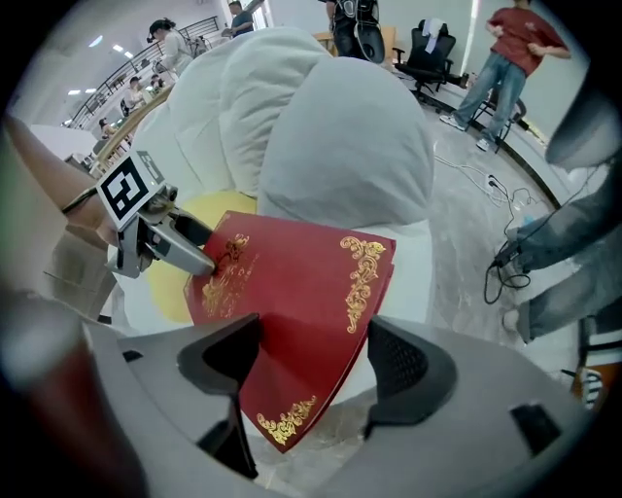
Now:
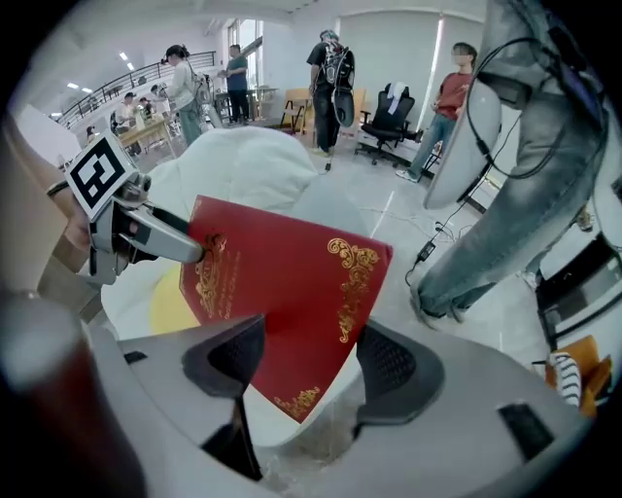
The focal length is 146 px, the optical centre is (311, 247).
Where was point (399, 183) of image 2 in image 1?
[445, 129]
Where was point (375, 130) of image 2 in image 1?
[412, 69]
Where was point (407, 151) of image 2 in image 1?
[451, 96]
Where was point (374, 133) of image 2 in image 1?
[411, 73]
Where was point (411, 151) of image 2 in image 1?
[456, 97]
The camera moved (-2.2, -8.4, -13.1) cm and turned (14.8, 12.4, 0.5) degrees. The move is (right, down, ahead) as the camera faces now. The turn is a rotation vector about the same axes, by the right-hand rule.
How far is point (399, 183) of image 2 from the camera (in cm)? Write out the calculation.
Match in image 1: (445, 129)
Lens distortion: too large to triangulate
Depth ≈ 143.4 cm
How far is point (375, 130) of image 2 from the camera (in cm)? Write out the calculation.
Match in image 1: (412, 69)
Lens distortion: too large to triangulate
Depth ≈ 146.3 cm
